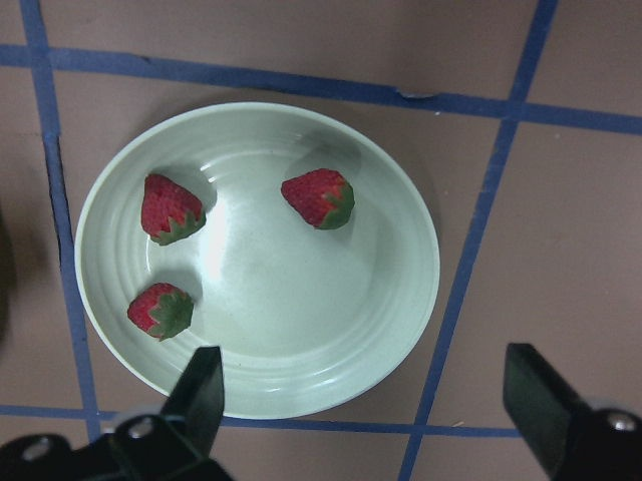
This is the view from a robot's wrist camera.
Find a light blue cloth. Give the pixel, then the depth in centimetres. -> This photo doesn't show any light blue cloth.
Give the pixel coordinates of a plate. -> [291, 301]
